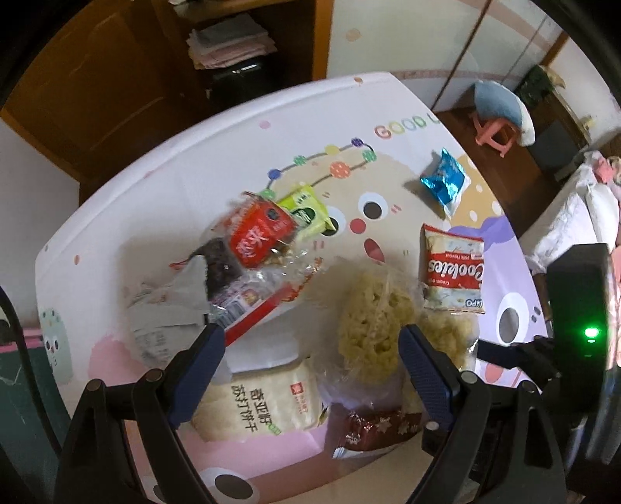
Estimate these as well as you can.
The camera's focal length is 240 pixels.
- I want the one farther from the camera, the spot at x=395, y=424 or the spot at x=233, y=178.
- the spot at x=233, y=178
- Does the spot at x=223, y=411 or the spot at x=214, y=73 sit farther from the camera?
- the spot at x=214, y=73
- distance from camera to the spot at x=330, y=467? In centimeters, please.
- 16.2 cm
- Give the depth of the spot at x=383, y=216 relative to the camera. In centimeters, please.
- 21.0 cm
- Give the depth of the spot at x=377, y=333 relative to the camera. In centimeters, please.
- 16.1 cm
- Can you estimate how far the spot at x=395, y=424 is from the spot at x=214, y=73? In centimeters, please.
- 99.4 cm
